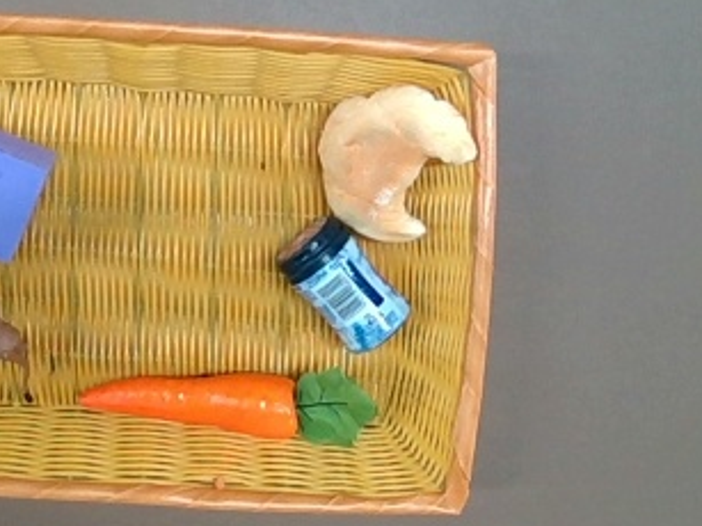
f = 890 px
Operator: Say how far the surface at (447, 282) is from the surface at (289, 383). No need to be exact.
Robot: 12 centimeters.
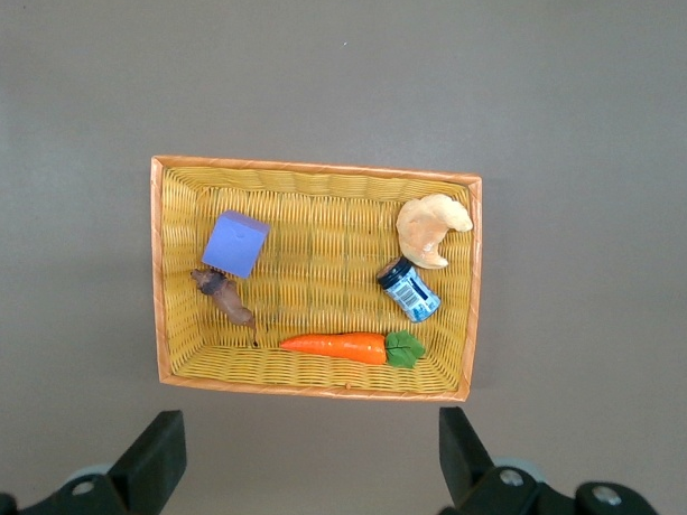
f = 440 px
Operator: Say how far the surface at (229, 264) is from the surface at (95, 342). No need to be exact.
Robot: 24 centimeters.
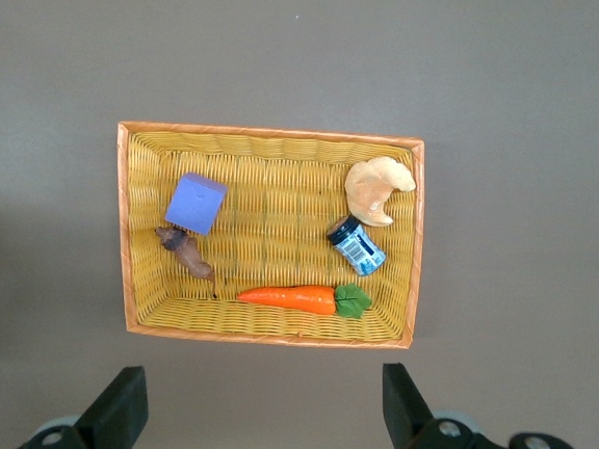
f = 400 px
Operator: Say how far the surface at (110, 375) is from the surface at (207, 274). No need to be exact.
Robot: 24 centimeters.
